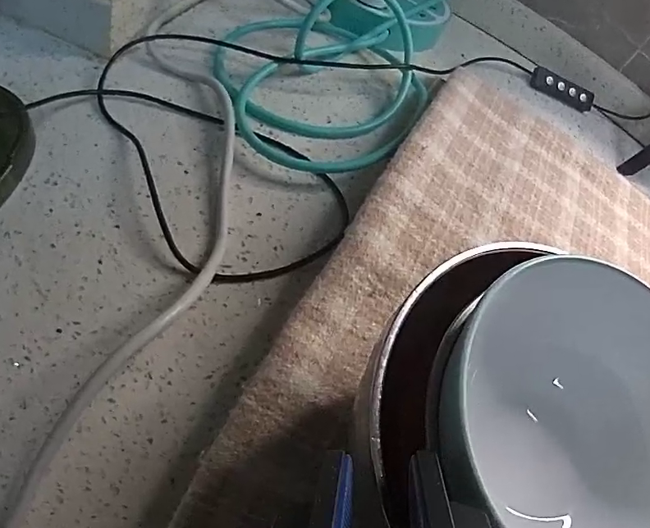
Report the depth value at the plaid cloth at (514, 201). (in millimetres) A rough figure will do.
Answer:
Around 288 millimeters
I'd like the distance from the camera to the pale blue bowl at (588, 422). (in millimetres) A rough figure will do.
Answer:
Around 132 millimeters
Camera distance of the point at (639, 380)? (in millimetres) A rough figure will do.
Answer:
Around 138 millimeters
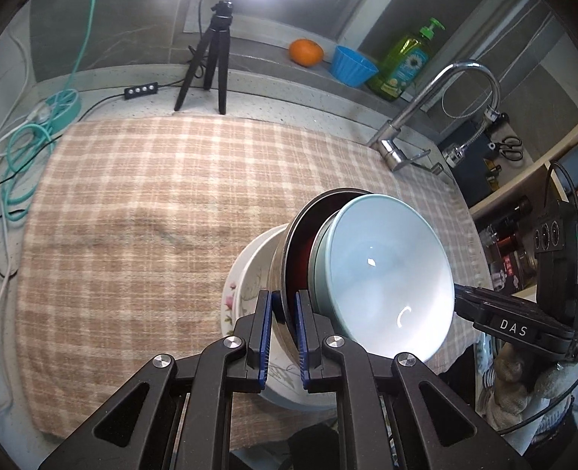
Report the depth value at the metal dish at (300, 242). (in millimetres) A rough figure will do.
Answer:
Around 137 millimeters
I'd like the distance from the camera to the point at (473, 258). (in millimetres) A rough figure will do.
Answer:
Around 476 millimeters
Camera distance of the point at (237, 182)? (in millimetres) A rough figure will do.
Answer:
Around 279 millimeters
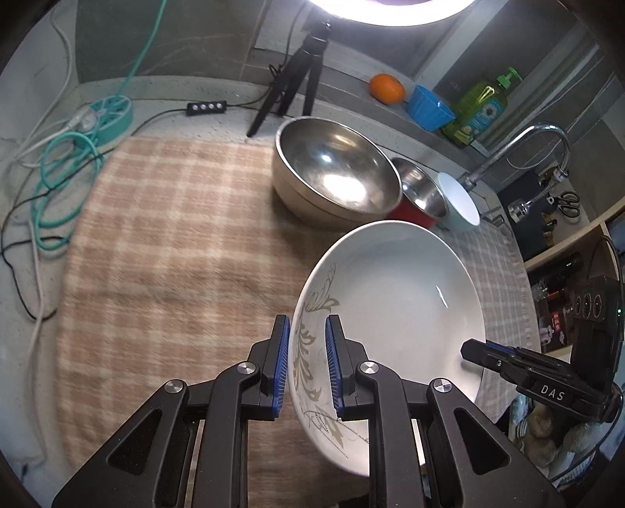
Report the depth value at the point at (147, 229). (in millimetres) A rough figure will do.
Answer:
Around 192 millimeters
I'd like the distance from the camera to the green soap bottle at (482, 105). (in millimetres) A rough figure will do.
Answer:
Around 351 millimeters
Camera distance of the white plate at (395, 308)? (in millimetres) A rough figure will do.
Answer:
Around 159 millimeters
